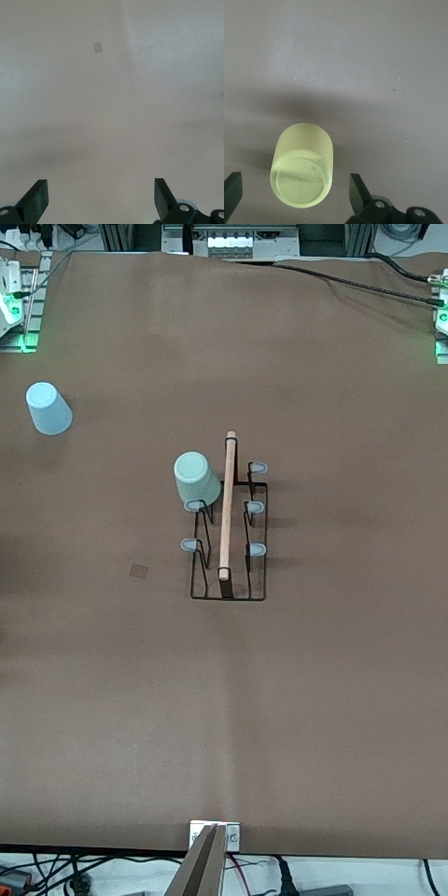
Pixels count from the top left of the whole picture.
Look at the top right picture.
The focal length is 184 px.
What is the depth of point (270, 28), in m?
0.224
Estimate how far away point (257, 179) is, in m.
0.248
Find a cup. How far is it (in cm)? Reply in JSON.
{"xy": [302, 165], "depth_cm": 16.0}
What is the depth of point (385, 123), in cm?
23.6
